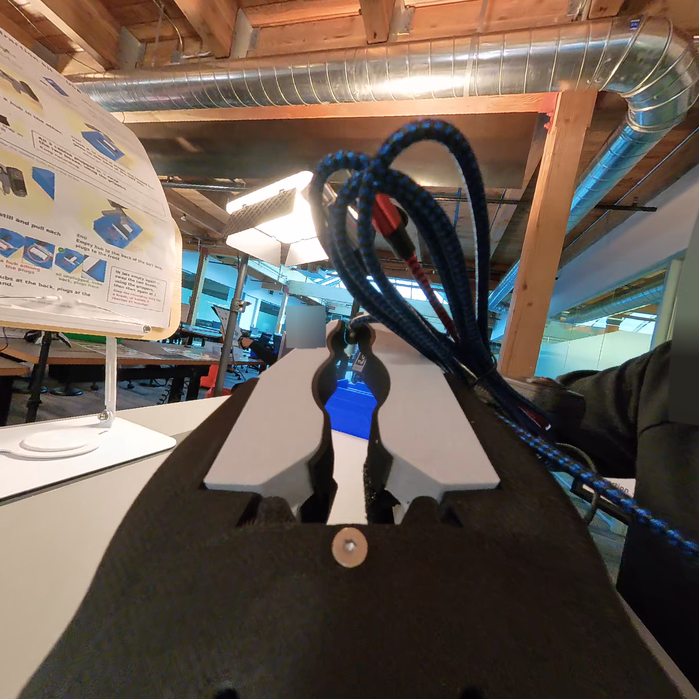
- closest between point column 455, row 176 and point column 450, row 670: point column 450, row 670
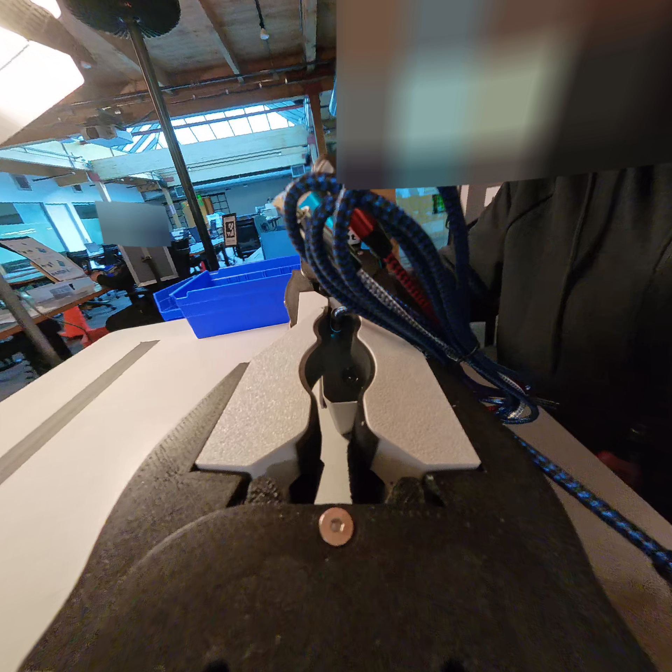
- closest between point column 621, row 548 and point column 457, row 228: point column 457, row 228
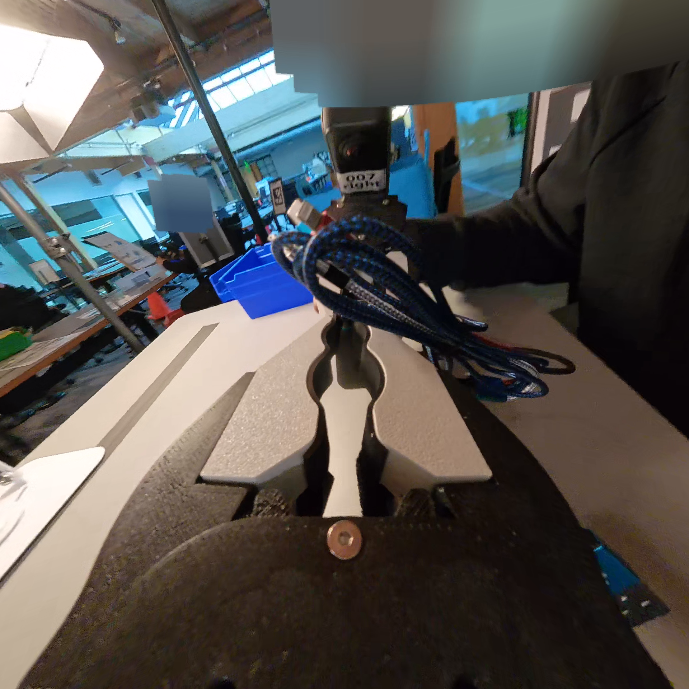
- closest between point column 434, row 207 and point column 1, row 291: point column 434, row 207
